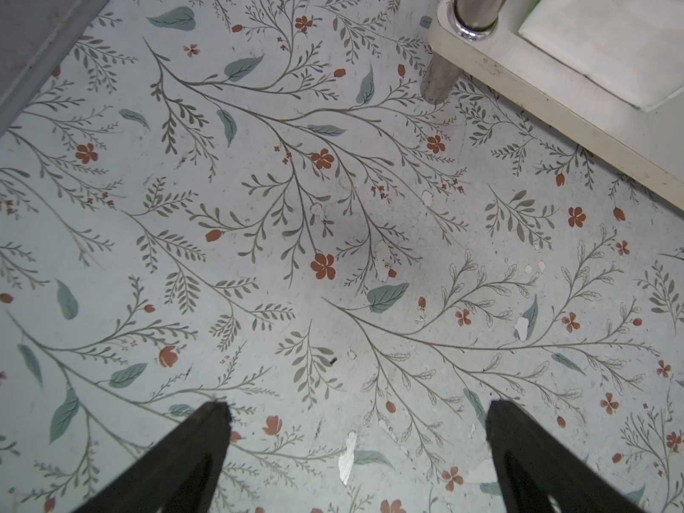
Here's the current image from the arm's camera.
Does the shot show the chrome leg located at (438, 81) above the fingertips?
yes
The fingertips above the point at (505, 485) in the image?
yes
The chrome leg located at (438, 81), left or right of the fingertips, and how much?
right by 5.3 centimeters
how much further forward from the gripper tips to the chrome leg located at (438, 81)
about 17.6 centimeters
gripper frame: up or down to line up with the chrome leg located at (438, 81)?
up
